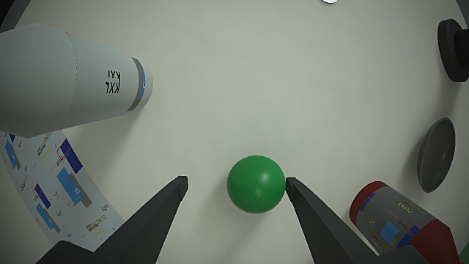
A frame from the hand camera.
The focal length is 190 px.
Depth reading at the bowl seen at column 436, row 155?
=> 15.5 cm
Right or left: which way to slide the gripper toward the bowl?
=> right
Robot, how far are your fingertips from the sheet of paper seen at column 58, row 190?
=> 22.2 cm
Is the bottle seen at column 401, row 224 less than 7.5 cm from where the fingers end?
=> nope
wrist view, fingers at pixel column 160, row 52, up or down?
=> up
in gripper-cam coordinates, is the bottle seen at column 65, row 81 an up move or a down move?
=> up
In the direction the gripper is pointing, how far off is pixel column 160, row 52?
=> 1.5 cm
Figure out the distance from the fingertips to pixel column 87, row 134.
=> 14.9 cm
